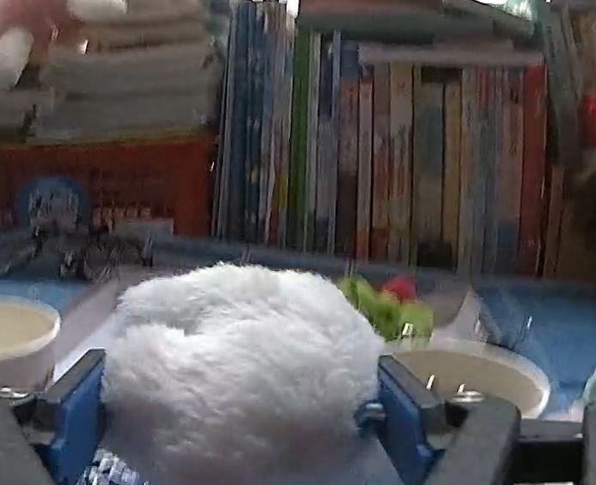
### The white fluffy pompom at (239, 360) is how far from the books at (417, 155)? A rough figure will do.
The estimated distance from the white fluffy pompom at (239, 360) to the books at (417, 155) is 61cm.

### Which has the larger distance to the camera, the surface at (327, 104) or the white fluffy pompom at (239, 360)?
Looking at the surface at (327, 104) and the white fluffy pompom at (239, 360), the one further back is the surface at (327, 104).

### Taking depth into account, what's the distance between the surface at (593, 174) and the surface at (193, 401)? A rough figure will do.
The estimated distance from the surface at (193, 401) to the surface at (593, 174) is 59cm.

